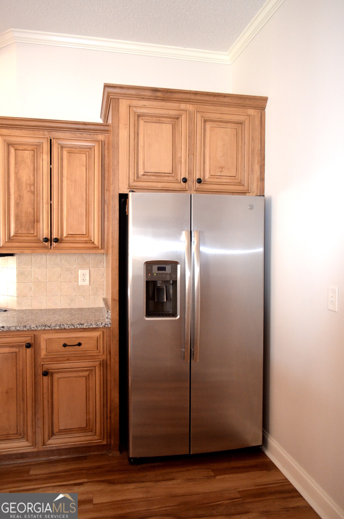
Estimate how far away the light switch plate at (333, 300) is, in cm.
196.0
